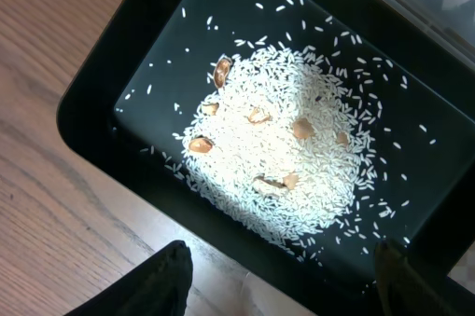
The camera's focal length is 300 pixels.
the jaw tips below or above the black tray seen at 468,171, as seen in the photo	Below
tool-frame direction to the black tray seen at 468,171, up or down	Down
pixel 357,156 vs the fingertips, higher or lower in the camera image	Higher
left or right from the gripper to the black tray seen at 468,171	Right
